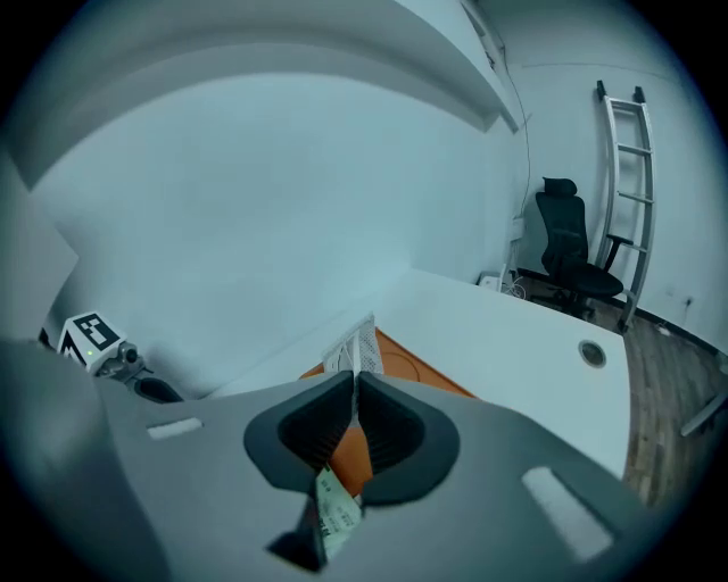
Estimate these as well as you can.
Distance from camera: which is greater, the spot at x=397, y=229 or the spot at x=250, y=296?
(a) the spot at x=250, y=296
(b) the spot at x=397, y=229
(b) the spot at x=397, y=229

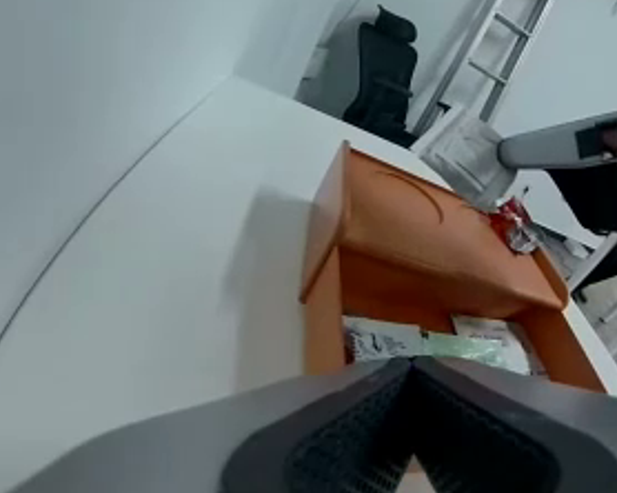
Distance from camera: which is greater, the spot at x=256, y=276 or the spot at x=351, y=14?
(a) the spot at x=256, y=276
(b) the spot at x=351, y=14
(b) the spot at x=351, y=14

